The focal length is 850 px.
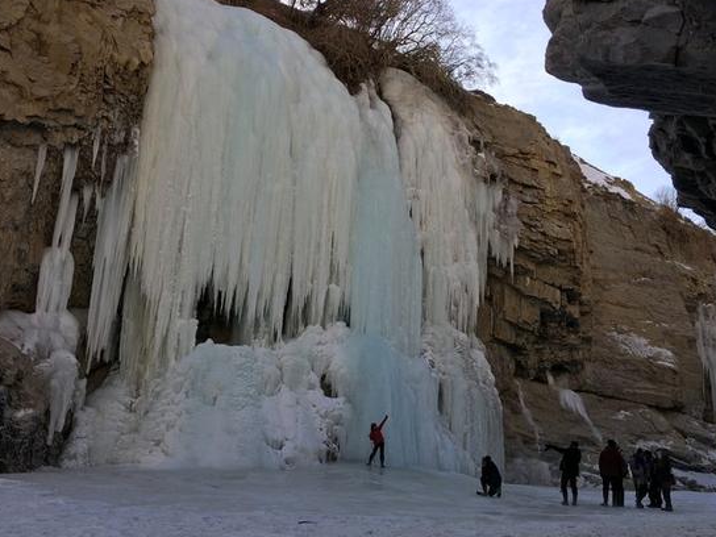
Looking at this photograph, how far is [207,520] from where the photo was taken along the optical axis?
6470 mm

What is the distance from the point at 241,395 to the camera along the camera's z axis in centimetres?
1212

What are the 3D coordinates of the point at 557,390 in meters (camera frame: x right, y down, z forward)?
(4.44, 2.71, 18.94)

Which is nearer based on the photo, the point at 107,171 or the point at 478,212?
the point at 107,171

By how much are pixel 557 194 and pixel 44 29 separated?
38.4 feet

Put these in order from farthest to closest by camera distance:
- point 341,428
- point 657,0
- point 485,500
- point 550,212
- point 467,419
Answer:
point 550,212, point 467,419, point 341,428, point 485,500, point 657,0

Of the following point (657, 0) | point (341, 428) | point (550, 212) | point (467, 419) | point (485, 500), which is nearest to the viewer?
point (657, 0)

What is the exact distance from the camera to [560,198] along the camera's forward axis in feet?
62.9

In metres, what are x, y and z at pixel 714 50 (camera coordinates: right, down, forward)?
(2.08, -1.27, 4.94)

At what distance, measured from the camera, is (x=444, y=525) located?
7149 mm

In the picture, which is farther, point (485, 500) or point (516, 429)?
point (516, 429)

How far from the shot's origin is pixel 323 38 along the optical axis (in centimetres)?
1748

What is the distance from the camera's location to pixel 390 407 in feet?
45.3

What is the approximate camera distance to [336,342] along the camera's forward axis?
13709mm

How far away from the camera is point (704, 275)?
2300cm

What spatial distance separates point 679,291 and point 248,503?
16.8 m

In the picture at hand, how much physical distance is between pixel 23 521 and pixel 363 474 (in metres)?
6.15

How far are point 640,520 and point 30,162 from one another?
8.51 m

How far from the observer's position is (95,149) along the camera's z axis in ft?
38.5

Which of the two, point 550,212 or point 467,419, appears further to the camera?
point 550,212

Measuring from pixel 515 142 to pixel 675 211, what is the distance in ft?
26.8

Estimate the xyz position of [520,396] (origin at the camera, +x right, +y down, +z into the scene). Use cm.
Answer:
(351, 277, 1836)

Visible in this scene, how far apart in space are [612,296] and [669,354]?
77.2 inches
